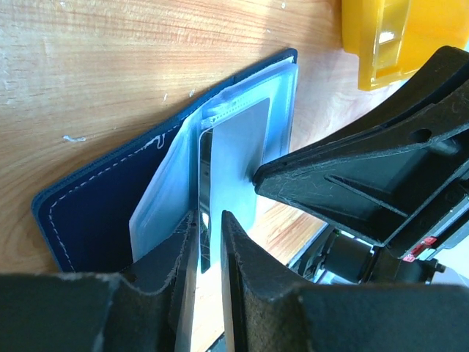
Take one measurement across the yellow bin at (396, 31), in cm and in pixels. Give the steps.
Actual size ≈ 8.4 cm
Edges: (343, 45), (464, 45)
Size in the image = 464 - 343 = 121 px
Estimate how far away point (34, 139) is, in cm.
8.4
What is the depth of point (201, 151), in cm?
13.8
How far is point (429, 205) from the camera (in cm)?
16.0
